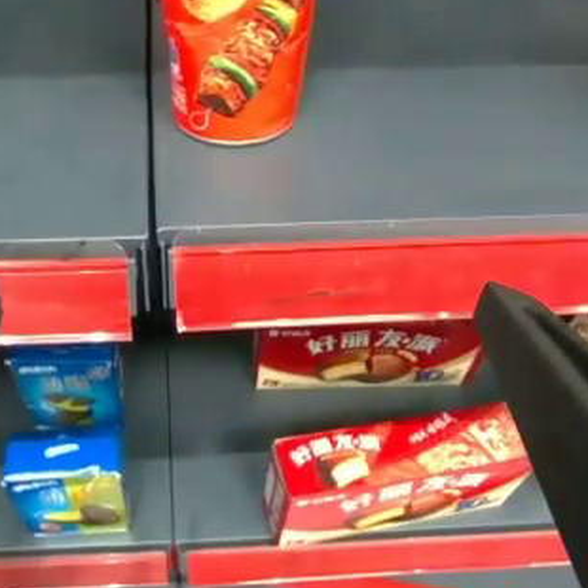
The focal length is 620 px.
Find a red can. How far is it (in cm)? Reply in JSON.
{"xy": [232, 54], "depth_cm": 31.1}
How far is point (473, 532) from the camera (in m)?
0.59
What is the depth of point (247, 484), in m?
0.59
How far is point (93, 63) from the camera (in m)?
0.39
